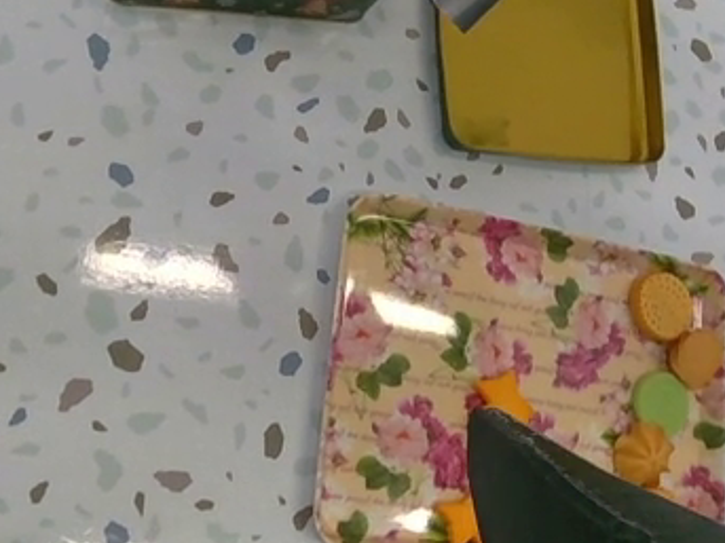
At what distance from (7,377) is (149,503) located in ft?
0.336

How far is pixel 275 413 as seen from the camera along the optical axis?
0.475 metres

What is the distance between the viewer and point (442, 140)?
54.9 centimetres

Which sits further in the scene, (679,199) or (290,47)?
(679,199)

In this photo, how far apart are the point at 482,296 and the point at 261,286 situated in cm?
14.7

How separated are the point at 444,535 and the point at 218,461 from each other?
0.147 m

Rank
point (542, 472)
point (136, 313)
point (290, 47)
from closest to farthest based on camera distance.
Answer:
point (542, 472)
point (136, 313)
point (290, 47)

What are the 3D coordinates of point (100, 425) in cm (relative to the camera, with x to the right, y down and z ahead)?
(-14.2, 8.4, 43.3)

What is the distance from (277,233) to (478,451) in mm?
361

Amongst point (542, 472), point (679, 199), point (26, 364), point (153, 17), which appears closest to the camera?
point (542, 472)

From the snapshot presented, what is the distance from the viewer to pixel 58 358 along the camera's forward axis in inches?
16.87

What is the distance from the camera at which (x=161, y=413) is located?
0.448 meters

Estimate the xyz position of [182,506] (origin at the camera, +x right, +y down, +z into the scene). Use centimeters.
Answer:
(-9.9, 13.0, 44.5)

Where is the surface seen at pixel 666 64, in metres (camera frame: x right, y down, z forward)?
(0.224, -0.154, 0.640)

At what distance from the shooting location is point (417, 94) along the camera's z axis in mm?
546

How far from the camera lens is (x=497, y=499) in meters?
0.131

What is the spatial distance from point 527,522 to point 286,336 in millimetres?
373

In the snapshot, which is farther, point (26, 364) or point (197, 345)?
point (197, 345)

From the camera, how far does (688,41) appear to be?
2.140 feet

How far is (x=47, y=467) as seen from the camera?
0.418 m

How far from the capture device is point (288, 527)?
1.535 feet

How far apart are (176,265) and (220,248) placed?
28mm

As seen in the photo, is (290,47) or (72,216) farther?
(290,47)
